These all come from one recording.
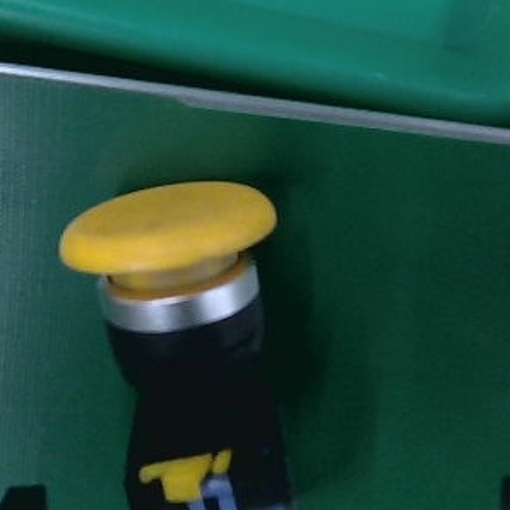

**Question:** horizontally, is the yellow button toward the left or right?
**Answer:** left

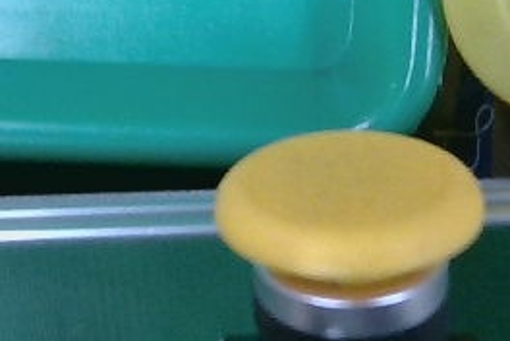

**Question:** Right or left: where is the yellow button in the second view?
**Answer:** right

